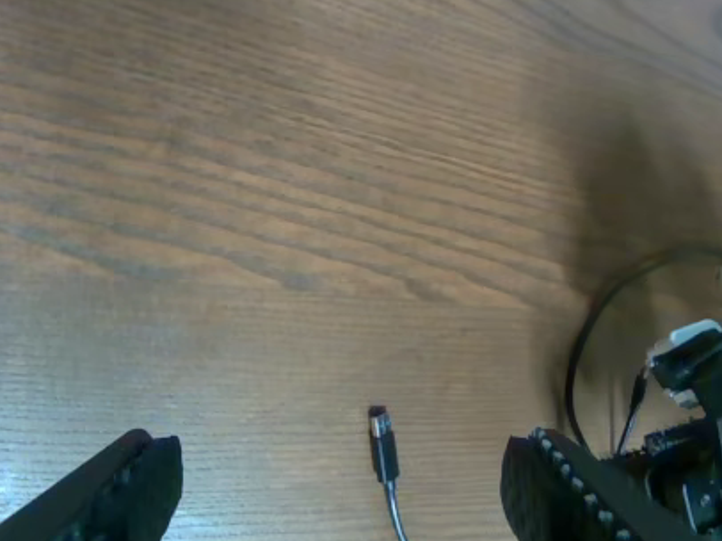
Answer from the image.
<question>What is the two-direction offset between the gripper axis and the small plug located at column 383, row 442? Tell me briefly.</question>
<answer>It's 0.023 m right and 0.177 m down.</answer>
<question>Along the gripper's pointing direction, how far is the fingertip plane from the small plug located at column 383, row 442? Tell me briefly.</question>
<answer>0.190 m from the fingertips.</answer>
